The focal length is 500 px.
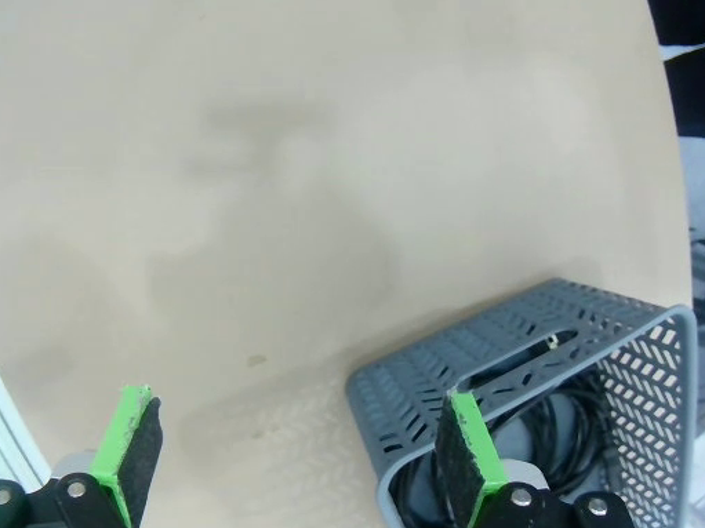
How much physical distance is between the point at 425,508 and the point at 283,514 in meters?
0.118

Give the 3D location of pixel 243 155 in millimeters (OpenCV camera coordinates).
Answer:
(-69, -68, 305)

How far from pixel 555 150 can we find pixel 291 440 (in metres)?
0.288

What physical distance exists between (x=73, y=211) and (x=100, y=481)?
24.9cm

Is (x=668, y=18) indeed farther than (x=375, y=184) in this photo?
Yes

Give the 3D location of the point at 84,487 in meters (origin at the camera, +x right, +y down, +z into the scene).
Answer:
(-0.054, 0.045, 0.084)

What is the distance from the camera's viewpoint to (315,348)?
337mm

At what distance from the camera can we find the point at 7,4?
25.5 cm

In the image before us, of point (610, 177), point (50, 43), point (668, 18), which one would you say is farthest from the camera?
point (668, 18)

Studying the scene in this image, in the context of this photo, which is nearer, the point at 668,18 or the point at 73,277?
the point at 73,277

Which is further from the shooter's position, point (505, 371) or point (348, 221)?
point (348, 221)

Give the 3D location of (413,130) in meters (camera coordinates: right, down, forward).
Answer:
(0.040, -0.089, 0.323)

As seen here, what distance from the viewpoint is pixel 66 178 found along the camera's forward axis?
11.18 inches

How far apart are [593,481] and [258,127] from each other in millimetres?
442

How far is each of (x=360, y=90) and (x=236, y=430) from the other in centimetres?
24.8

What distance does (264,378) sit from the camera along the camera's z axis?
33.3cm

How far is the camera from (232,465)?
1.114 feet

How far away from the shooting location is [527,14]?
1.062 feet

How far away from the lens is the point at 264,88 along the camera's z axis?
30.0 cm

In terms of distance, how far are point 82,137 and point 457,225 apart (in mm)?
259

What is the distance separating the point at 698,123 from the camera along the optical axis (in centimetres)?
65.1

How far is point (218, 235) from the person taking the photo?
31.1 cm

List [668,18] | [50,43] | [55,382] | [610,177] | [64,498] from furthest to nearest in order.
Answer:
[668,18] → [610,177] → [55,382] → [50,43] → [64,498]
